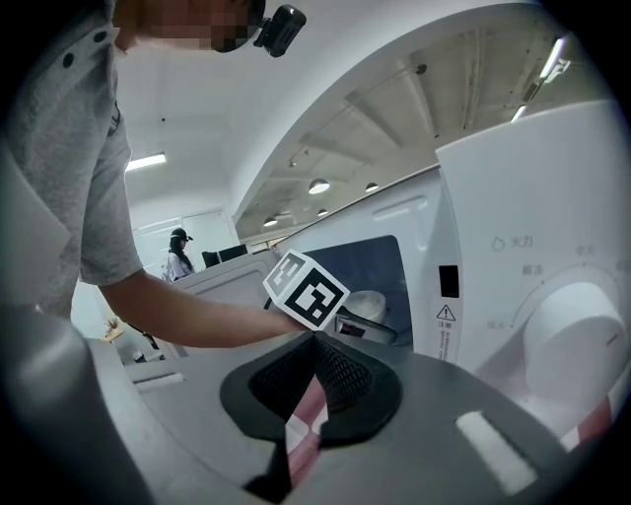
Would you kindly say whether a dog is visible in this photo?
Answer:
No, there isn't one.
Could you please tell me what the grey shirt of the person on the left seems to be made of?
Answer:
Fabric, it seems.
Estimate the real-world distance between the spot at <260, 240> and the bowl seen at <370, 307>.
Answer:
20.4 ft
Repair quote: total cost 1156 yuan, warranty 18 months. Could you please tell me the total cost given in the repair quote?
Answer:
The total cost given is 1156 yuan.
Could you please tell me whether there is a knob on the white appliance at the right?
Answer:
Yes, there is a large white knob on it.
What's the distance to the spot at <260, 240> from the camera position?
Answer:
19.5 ft
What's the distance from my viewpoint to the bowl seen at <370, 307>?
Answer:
0.8 ft
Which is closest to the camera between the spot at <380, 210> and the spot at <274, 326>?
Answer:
the spot at <380, 210>
